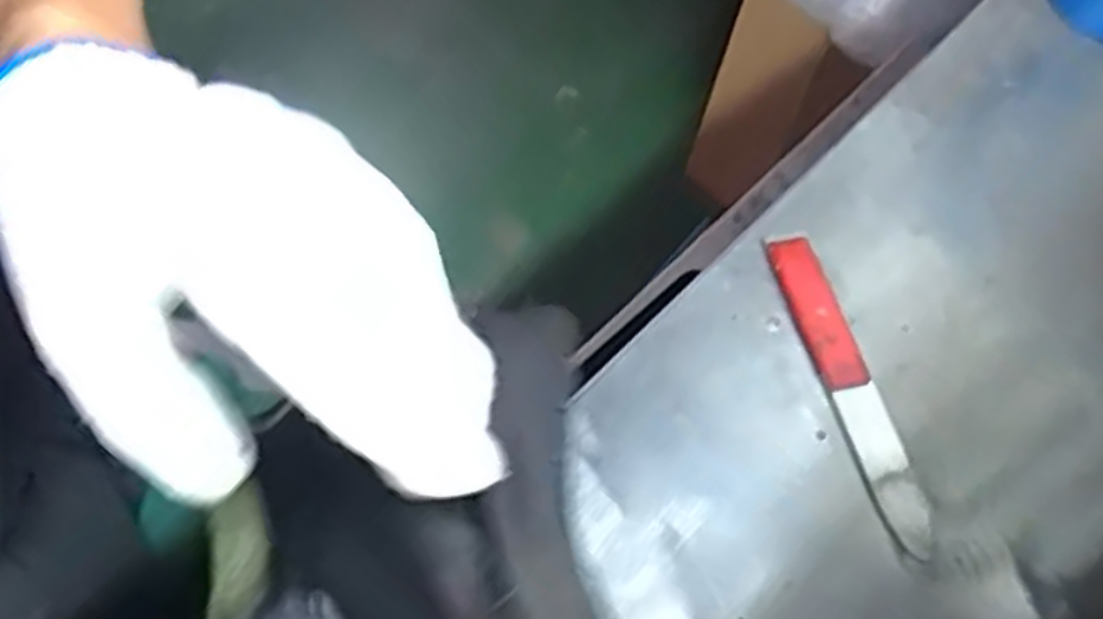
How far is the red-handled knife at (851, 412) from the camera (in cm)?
47.6
